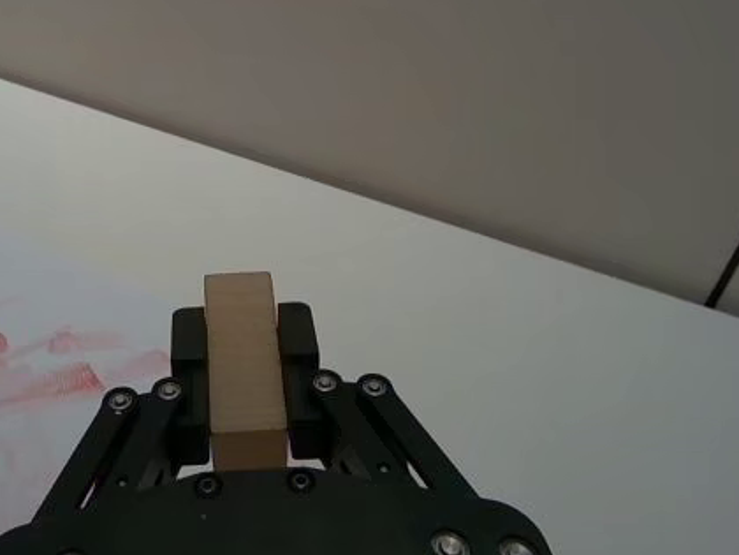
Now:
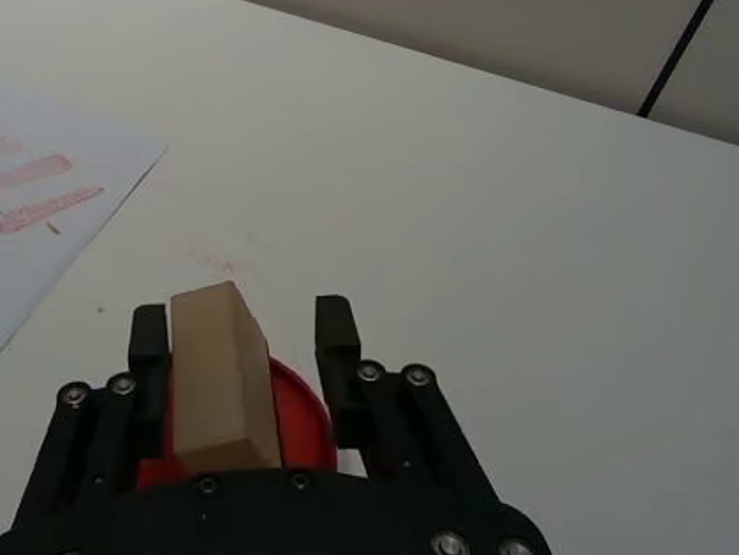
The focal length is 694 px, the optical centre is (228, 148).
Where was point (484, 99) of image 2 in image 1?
[553, 290]
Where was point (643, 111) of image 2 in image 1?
[710, 302]
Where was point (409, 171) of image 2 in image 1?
[486, 370]
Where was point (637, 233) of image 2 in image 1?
[719, 443]
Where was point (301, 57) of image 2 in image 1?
[376, 245]
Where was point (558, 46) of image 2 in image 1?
[622, 237]
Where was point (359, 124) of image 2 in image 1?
[436, 318]
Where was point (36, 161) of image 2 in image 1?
[139, 357]
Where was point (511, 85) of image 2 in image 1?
[577, 274]
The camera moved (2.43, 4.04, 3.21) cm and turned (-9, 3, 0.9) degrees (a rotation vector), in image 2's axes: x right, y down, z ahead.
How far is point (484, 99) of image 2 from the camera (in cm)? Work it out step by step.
Match in image 1: (553, 290)
Lens distortion: small
Without the rotation = (553, 290) rotated by (9, -3, -0.9) degrees = (505, 173)
Shift in y = 173 - 99 = 74 px
Pixels from centre = 173 - 148 = 25 px
Depth = (focal length · move down - pixels from centre · move ahead) / shift = (694 · 4.04 - 25 · 3.21) / 74 = (2803.76 - 80.25) / 74 = 2723.51 / 74 = 36.8 cm
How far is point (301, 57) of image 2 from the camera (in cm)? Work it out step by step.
Match in image 1: (376, 245)
Lens distortion: small
Without the rotation = (376, 245) rotated by (9, -3, -0.9) degrees = (338, 133)
Shift in y = 133 - 57 = 76 px
Pixels from centre = 133 - 148 = -15 px
Depth = (focal length · move down - pixels from centre · move ahead) / shift = (694 · 4.04 - (-15) · 3.21) / 76 = (2803.76 - (-48.15)) / 76 = 2851.91 / 76 = 37.5 cm
